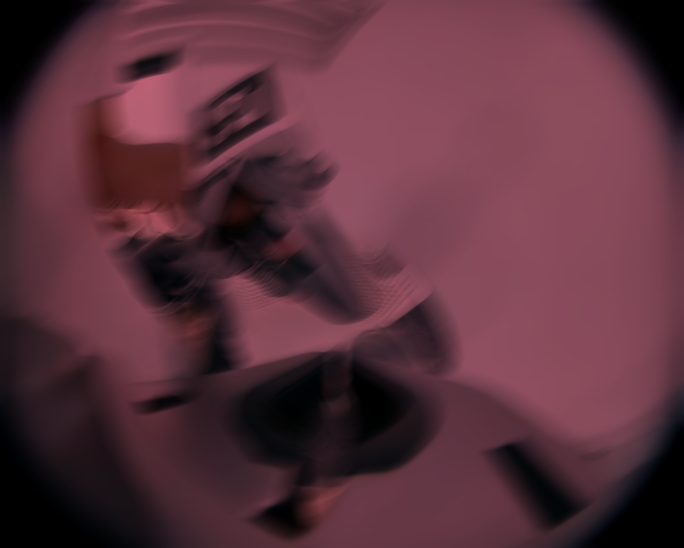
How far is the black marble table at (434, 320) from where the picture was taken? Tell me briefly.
54.8 centimetres or so.
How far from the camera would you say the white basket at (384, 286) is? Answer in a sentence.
That's 40.6 centimetres.
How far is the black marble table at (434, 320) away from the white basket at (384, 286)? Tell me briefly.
31.4 centimetres or so.
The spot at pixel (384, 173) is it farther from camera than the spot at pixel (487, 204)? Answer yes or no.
yes
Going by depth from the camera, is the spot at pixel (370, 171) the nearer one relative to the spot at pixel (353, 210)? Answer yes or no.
yes
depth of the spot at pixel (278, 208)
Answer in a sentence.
It's roughly 10.3 centimetres from the lens.
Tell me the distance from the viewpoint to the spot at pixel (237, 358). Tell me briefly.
Around 33.3 centimetres.
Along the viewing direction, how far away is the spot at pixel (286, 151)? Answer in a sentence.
It's roughly 11.2 centimetres from the lens.
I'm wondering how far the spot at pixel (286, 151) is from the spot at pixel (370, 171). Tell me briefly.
Roughly 71.5 centimetres in a straight line.
